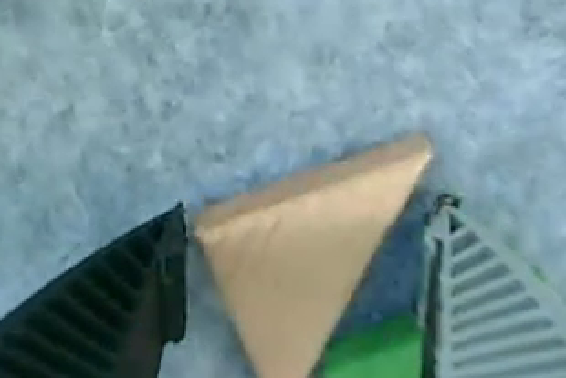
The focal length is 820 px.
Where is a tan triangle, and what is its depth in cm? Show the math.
Location: (293, 243)
Opposite edges: (223, 203), (360, 279)
Apparent size = √((360 − 223)² + (279 − 203)²) = 157 px
Actual size ≈ 2.2 cm
Depth = focal length × actual size ÷ apparent size = 820 × 2.2 ÷ 157 = 11.5 cm
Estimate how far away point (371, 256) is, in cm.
11.4
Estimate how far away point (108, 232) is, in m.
0.125
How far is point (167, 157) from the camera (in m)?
0.120
